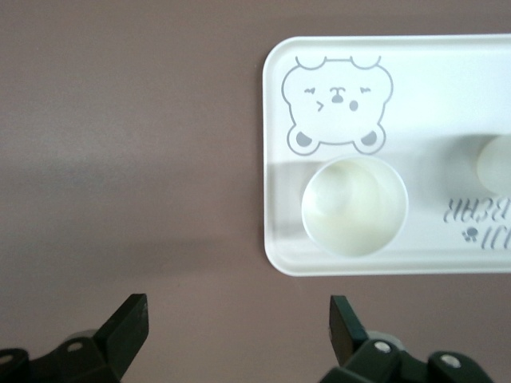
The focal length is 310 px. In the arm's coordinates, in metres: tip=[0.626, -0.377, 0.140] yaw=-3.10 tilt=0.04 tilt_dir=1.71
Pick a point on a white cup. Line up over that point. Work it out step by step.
White cup: at (355, 197)
Spot straight below the gripper: (247, 238)
Error right in the image ≈ 0.108 m
Error up in the image ≈ 0.040 m
Image right, in the arm's axes = (cos(yaw), sin(yaw)) = (cos(-3.10), sin(-3.10)) = (-0.999, -0.042)
Image up, in the arm's axes = (-sin(yaw), cos(yaw)) = (0.042, -0.999)
Move = error right × image right + error up × image up = 0.108 × (-0.999, -0.042) + 0.040 × (0.042, -0.999) = (-0.106, -0.044) m
Target = tip + move = (0.626, -0.377) + (-0.106, -0.044) = (0.520, -0.421) m
Distance to move = √((-0.106)² + (-0.044)²) = 0.115 m
Lined up before moving (within 0.02 m)? 0.115 ≥ 0.02, so no
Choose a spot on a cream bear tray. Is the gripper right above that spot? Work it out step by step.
Cream bear tray: at (421, 101)
Spot straight below the gripper: (247, 238)
Error right in the image ≈ 0.168 m
Error up in the image ≈ 0.129 m
Image right, in the arm's axes = (cos(yaw), sin(yaw)) = (cos(-3.10), sin(-3.10)) = (-0.999, -0.042)
Image up, in the arm's axes = (-sin(yaw), cos(yaw)) = (0.042, -0.999)
Move = error right × image right + error up × image up = 0.168 × (-0.999, -0.042) + 0.129 × (0.042, -0.999) = (-0.162, -0.136) m
Target = tip + move = (0.626, -0.377) + (-0.162, -0.136) = (0.464, -0.513) m
Distance to move = √((-0.162)² + (-0.136)²) = 0.212 m
Lined up (within 0.02 m)? 0.212 ≥ 0.02, so no
